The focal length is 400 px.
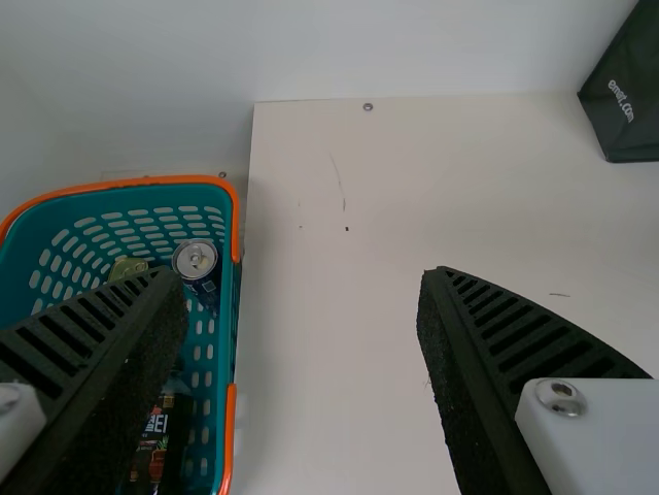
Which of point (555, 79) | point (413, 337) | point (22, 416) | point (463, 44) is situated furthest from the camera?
point (555, 79)

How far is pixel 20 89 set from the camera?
0.551 m

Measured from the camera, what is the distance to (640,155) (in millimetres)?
527

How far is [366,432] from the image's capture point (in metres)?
0.398

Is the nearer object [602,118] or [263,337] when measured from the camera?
[263,337]

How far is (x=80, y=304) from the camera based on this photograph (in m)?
0.094

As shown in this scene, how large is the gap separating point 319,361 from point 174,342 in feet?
1.098

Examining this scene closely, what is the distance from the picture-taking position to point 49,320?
87mm

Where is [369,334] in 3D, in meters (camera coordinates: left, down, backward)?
(-0.044, 0.102, -0.442)

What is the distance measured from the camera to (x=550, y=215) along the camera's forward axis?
50.3 centimetres

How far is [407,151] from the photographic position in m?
0.554

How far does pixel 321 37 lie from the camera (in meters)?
0.514

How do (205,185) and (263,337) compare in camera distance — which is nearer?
(263,337)

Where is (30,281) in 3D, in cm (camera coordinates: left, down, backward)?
(34.5, 4.6, -45.8)

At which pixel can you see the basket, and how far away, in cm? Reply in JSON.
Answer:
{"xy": [51, 219], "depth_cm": 48.6}

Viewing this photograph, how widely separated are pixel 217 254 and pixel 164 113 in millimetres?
278

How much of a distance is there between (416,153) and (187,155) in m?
0.393

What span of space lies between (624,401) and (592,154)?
590mm
